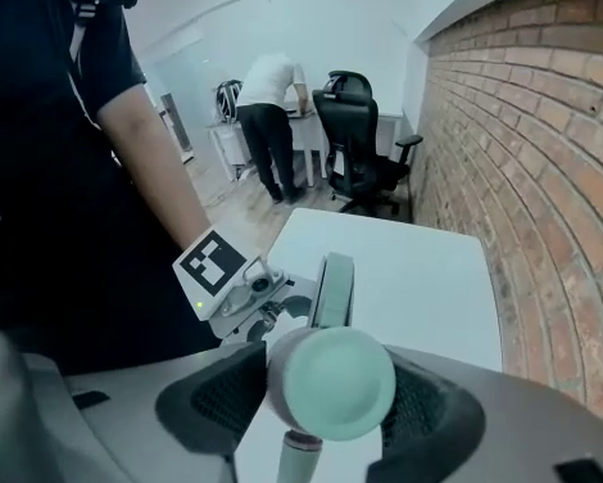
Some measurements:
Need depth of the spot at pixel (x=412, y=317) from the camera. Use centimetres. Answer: 35.1 cm.
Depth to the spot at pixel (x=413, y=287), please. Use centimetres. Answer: Approximately 39.6 cm.
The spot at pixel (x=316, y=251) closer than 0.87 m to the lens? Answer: yes
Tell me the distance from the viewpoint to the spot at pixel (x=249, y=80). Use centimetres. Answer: About 130.2 cm.
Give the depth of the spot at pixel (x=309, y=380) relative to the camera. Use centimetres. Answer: Looks like 6.2 cm.
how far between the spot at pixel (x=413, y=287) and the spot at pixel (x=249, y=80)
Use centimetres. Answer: Looks like 180.5 cm.
